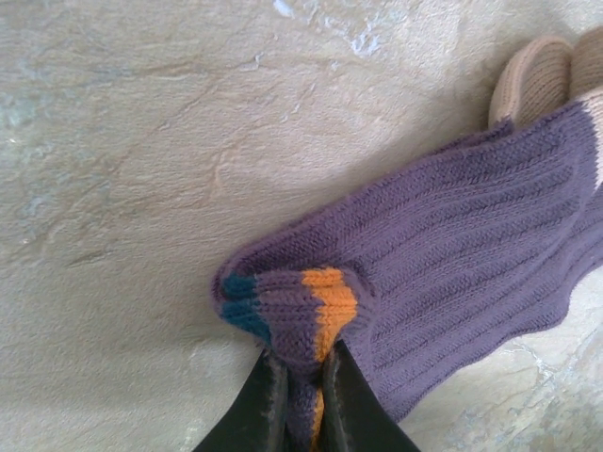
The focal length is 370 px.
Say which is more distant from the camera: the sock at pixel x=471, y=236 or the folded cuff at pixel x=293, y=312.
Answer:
The sock
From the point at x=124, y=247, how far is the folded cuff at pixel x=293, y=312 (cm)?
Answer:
4.1cm
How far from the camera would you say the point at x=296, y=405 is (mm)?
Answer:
72mm
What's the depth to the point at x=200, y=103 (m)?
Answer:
0.078m
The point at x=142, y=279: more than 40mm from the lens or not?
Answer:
Yes
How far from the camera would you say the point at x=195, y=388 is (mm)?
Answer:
104mm
